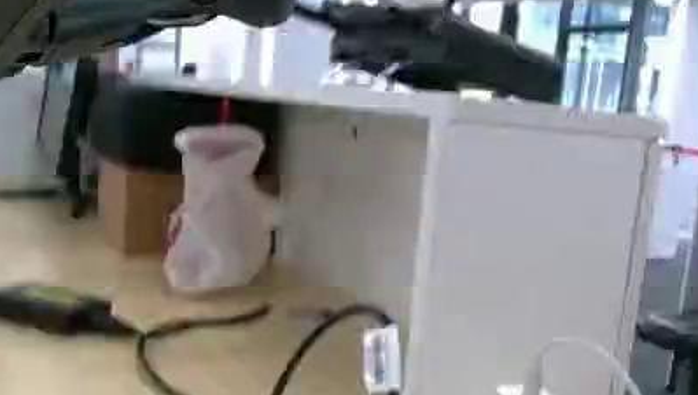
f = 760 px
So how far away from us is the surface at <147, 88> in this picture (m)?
1.037 m
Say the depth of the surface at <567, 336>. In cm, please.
53.8 cm
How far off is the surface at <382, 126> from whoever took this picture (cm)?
86.1 cm
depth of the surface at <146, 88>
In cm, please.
103.7 cm
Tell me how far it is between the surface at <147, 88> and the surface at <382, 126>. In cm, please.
35.6 cm
